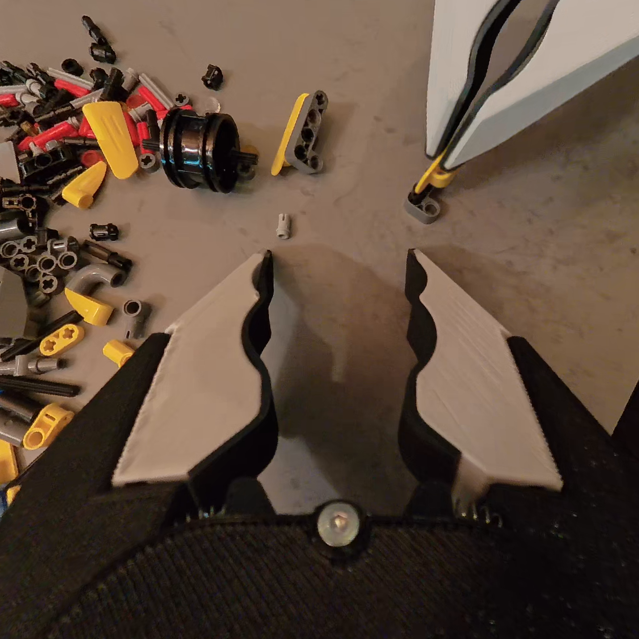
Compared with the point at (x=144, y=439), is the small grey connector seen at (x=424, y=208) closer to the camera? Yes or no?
No.
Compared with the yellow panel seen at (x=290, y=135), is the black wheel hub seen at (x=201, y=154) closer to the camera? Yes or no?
Yes.
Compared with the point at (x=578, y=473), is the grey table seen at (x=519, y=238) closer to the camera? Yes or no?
No.
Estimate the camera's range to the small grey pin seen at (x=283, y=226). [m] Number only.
0.151
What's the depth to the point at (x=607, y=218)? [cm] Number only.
14.7
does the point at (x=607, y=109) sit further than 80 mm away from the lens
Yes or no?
Yes.
